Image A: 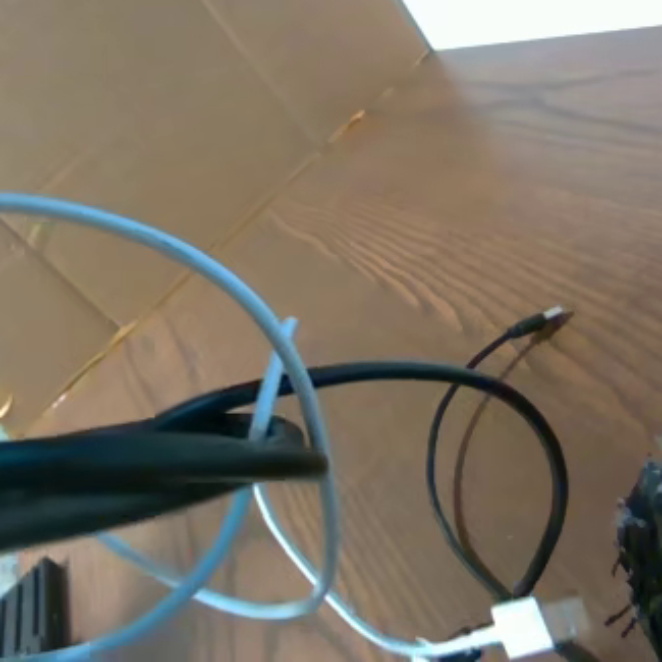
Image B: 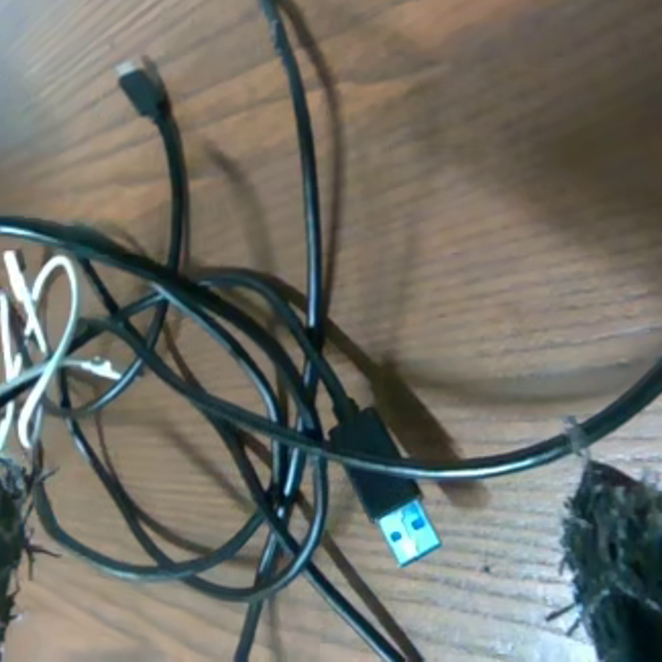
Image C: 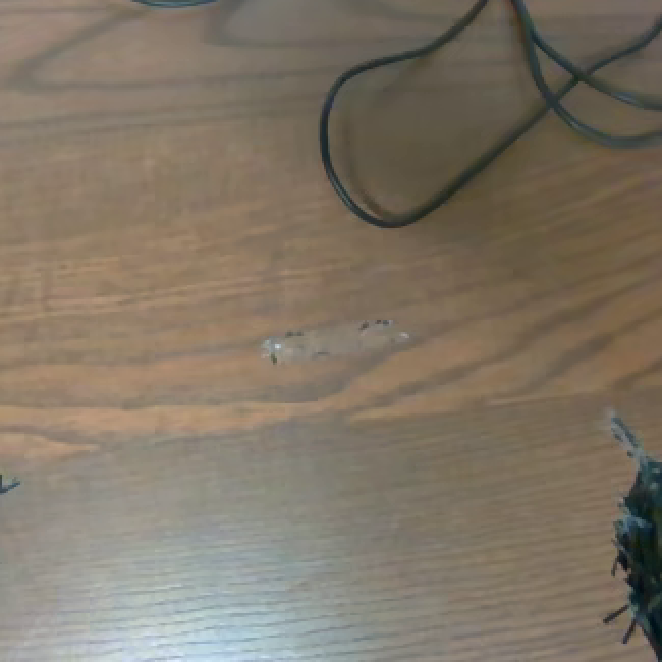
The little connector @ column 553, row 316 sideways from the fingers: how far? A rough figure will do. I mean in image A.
7 in right.
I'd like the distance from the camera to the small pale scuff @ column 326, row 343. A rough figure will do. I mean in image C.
15 in.
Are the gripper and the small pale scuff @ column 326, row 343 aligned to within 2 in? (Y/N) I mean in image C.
N.
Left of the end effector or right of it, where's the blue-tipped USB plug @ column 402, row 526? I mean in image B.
Right.
